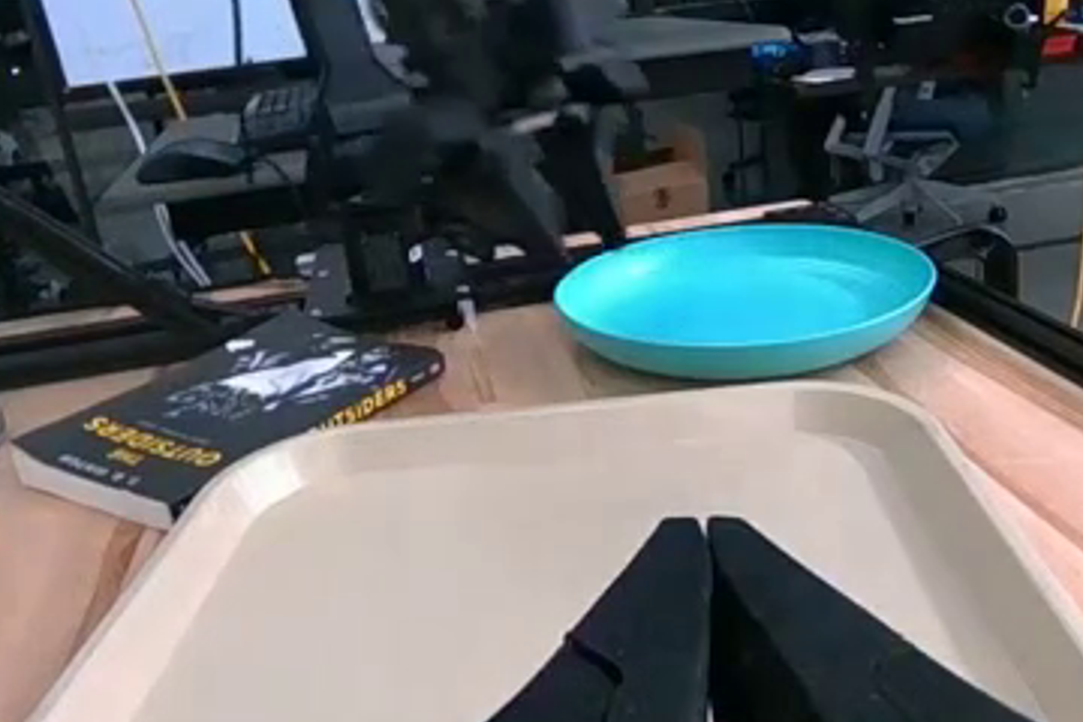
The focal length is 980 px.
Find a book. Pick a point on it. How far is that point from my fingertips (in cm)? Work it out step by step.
Where the fingertips would meet: pixel (716, 557), depth ≈ 10.9 cm
Book: pixel (296, 377), depth ≈ 60.3 cm
Ahead = object depth - fingertip depth = 60.3 - 10.9 = 49.4 cm
Right of the fingertips ≈ -21.2 cm
Down from the fingertips ≈ -2.7 cm
Distance = √(ahead² + right² + down²) = √(49.4² + (-21.2)² + (-2.7)²) = 53.8 cm
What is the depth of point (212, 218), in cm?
103.5
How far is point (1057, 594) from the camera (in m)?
0.332
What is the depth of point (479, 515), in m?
0.456
